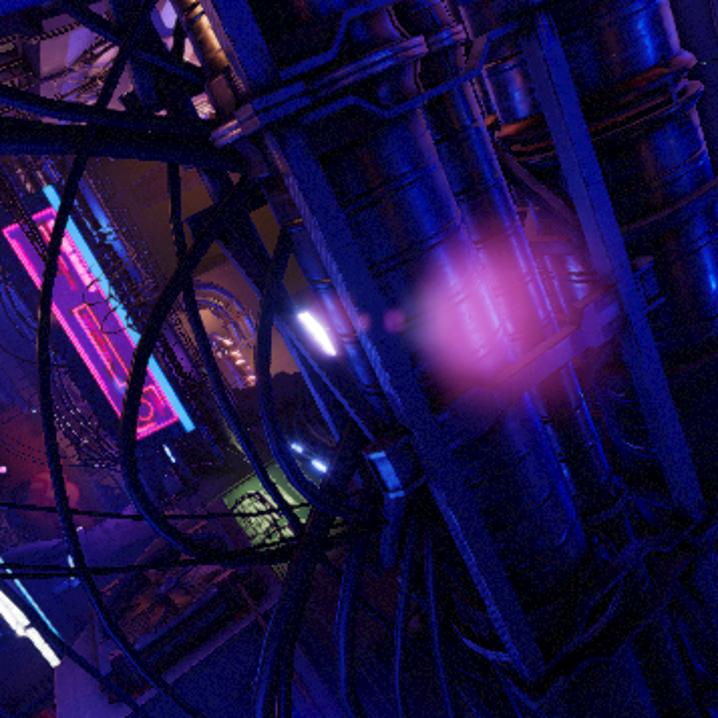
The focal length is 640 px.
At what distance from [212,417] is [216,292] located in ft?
90.3

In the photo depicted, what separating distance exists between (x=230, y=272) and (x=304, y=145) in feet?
216

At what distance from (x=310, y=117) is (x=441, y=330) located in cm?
183

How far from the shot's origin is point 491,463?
526 centimetres

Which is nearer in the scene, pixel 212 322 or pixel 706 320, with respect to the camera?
pixel 706 320

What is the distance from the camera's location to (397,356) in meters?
4.38

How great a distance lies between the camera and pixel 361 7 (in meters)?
3.91

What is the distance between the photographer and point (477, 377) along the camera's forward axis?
5040 millimetres

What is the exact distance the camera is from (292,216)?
15.5 ft

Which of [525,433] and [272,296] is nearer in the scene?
[272,296]

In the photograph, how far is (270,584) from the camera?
17795mm

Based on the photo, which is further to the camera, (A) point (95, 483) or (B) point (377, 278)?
(A) point (95, 483)

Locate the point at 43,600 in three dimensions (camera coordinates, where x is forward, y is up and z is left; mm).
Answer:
(33544, -11990, 15811)

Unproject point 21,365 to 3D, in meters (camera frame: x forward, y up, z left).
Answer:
(56.25, -0.34, 28.98)

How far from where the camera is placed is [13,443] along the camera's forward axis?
174 ft

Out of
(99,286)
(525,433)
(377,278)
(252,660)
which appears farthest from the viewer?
(99,286)

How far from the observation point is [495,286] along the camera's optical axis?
19.8 feet

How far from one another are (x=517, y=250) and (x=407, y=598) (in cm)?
333

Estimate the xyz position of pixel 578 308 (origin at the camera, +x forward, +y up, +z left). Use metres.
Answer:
(5.13, 0.42, -1.77)

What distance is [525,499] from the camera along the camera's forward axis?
17.9 feet

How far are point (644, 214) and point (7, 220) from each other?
105 feet

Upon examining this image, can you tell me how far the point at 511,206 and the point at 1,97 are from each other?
4.13m

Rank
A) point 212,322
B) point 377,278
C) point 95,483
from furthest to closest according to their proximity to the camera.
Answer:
point 212,322 → point 95,483 → point 377,278
